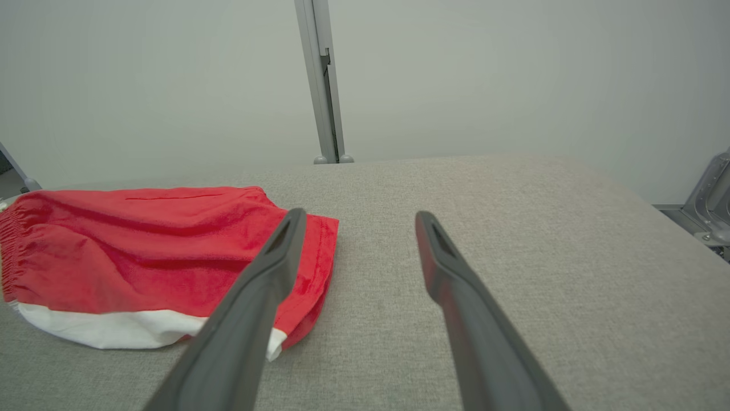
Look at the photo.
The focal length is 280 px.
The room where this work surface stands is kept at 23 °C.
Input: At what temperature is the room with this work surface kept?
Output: The room is kept at 23 °C.
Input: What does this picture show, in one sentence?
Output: A two-fingered gripper reaches over a grey fabric-like surface where a red and white garment lies on the left, with pale panels and a metal post behind.
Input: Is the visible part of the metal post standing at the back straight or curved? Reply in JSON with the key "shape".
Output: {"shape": "straight"}
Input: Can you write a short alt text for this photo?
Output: Gripper fingers above a grey surface beside a crumpled red and white piece of clothing.
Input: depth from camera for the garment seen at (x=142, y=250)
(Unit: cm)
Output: Roughly 22.2 centimeters from the viewpoint.
